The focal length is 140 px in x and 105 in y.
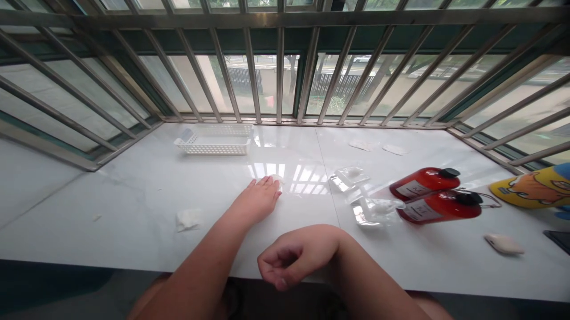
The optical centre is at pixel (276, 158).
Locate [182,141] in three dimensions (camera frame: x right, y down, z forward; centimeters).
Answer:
(-34.4, -8.3, 50.5)

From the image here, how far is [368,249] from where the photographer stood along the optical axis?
0.305 m

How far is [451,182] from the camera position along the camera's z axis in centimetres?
29.6

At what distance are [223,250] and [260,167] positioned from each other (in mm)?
850

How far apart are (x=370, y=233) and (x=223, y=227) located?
1.089 feet

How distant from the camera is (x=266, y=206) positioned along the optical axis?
29.7 centimetres

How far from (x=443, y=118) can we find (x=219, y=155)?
3.401 feet

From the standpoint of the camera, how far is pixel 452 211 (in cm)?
26.3

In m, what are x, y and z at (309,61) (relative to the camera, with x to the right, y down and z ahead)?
(0.107, -0.415, 0.445)

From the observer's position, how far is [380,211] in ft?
1.006

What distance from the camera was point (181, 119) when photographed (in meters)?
0.696

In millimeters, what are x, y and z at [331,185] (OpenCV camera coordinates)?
(171, 112, 423)

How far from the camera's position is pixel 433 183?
0.310 m

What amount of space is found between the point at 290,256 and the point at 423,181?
364 mm

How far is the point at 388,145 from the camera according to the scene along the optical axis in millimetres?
565

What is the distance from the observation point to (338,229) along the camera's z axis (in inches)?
9.91
